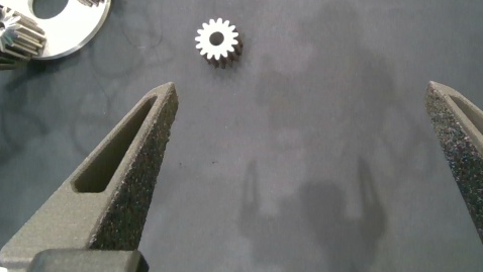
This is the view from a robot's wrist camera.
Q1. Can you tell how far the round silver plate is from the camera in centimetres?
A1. ~34.8 cm

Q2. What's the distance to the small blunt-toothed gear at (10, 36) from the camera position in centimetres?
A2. ~31.4 cm

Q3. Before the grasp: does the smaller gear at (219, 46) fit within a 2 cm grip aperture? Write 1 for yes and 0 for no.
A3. 0

